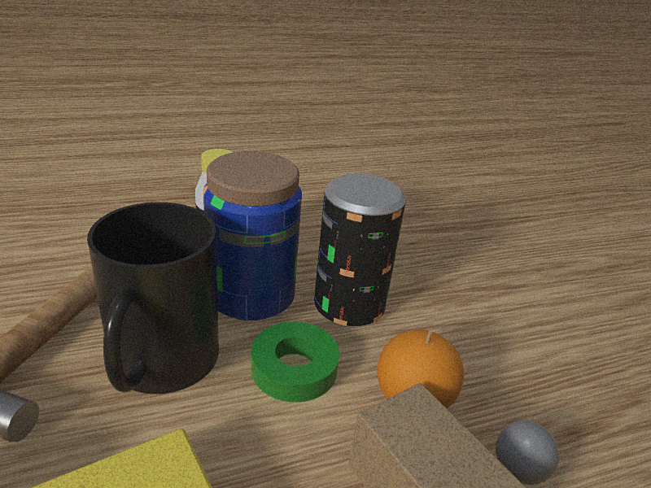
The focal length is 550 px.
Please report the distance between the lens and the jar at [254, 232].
The camera is 42 cm from the jar at [254, 232].
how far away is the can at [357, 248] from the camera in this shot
About 43 cm.
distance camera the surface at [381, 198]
Close to 43 cm.
